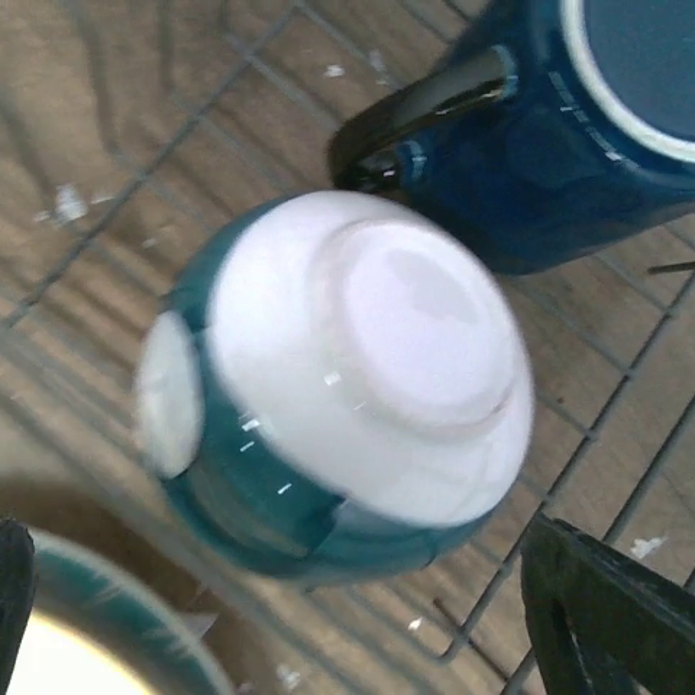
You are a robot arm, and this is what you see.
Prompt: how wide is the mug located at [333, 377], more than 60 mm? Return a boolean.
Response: True

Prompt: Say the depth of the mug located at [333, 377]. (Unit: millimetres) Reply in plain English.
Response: Estimated at 121 mm.

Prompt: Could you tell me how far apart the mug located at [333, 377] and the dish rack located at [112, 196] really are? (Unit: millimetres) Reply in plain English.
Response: About 135 mm.

